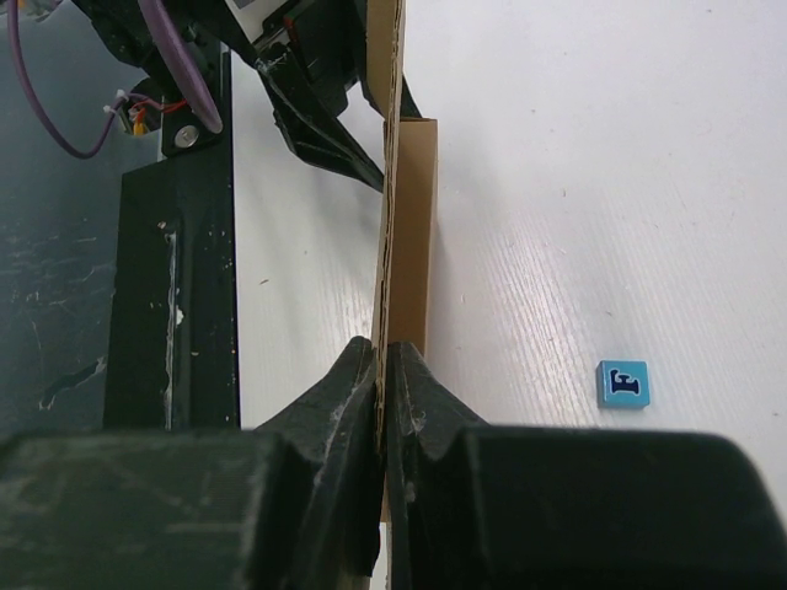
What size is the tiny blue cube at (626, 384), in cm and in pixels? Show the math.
Physical size ~ 3.1 cm
Endpoints: (598, 384), (648, 384)
Apparent size = 648 - 598 = 50 px
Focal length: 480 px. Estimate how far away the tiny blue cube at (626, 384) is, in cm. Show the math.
Depth = focal length * physical size / apparent size = 480 * 3.1 / 50 = 29.8 cm
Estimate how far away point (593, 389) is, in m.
0.338
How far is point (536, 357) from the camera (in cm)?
35.6
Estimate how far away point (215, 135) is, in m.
0.513
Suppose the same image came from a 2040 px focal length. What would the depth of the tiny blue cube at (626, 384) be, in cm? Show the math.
Depth = focal length * physical size / apparent size = 2040 * 3.1 / 50 = 126.5 cm
